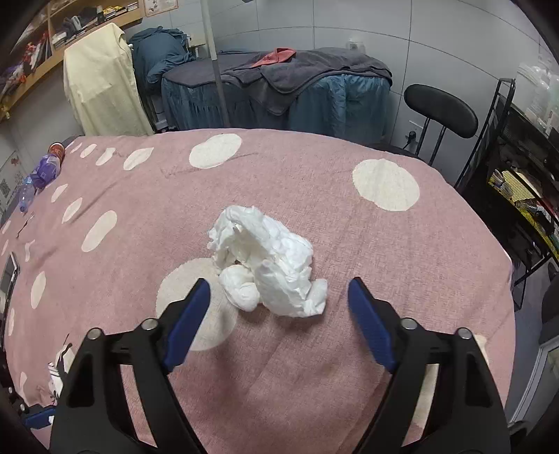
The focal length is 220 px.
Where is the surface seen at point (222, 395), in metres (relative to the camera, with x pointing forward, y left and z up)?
(0.111, 0.040, -0.117)

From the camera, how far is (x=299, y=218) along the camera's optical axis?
0.543 feet

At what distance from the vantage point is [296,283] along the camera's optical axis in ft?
0.338

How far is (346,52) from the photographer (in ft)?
2.051

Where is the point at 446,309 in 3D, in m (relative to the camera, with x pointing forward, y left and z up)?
(0.103, -0.110, -0.055)

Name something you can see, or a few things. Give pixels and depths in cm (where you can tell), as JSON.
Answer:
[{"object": "black wire rack", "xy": [516, 182]}, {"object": "blue-draped bed", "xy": [333, 108], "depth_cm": 54.9}, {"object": "phone", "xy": [8, 275]}, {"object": "plastic bottle", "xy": [26, 192]}, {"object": "black stool", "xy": [440, 111], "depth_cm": 52.8}, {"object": "crumpled white tissue", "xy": [265, 262], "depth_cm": 10.3}]

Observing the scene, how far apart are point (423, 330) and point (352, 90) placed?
0.702 metres

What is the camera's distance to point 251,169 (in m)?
0.213

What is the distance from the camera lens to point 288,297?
0.339 feet

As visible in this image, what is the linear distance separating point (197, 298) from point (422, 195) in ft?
0.635

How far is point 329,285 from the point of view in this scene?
0.131 m

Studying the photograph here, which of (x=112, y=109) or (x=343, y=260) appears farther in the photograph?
(x=112, y=109)

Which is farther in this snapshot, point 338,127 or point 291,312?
point 338,127

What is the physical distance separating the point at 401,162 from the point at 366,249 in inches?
4.71

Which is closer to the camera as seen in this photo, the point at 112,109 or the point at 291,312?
the point at 291,312

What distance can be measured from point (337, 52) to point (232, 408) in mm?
968

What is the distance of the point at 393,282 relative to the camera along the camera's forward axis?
12.4 centimetres

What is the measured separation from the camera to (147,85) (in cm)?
130.9
